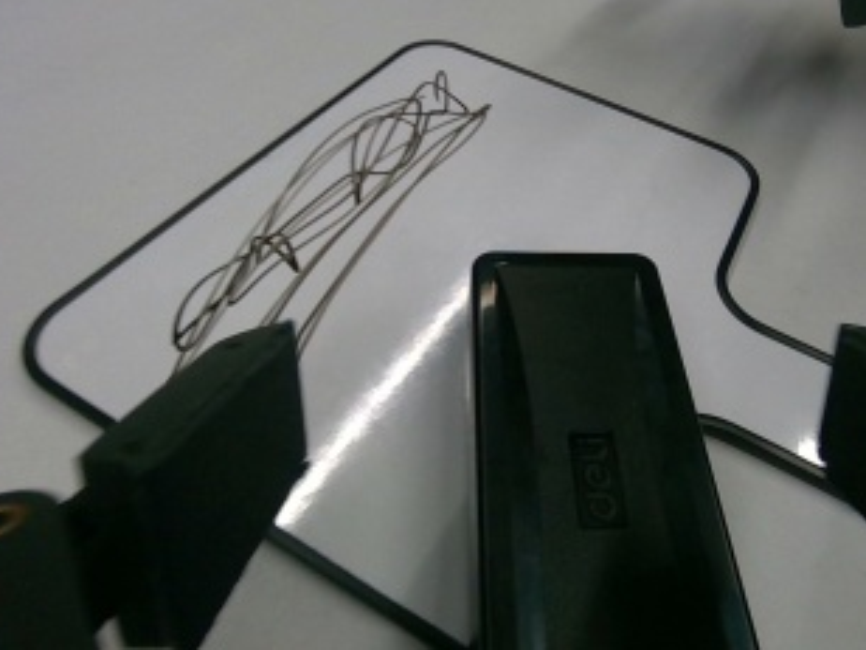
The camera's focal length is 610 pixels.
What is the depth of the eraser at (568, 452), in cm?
12.6
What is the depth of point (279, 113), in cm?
23.8
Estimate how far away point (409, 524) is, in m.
0.142
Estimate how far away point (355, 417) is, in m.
0.157
